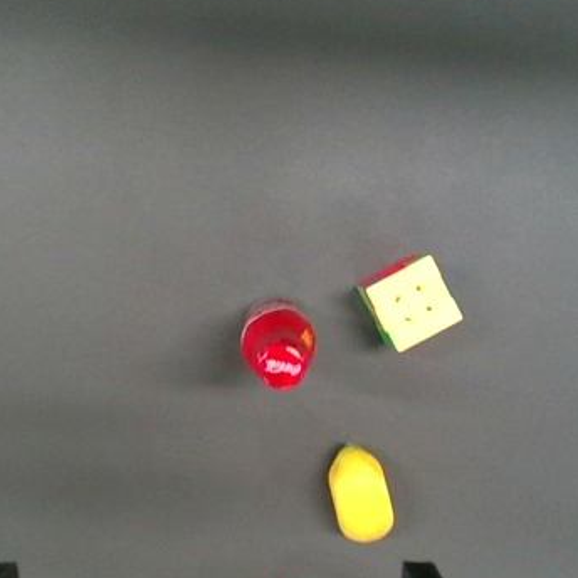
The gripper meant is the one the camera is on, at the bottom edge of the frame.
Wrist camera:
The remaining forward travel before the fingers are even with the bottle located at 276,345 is 293 mm.
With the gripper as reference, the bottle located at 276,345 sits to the right.
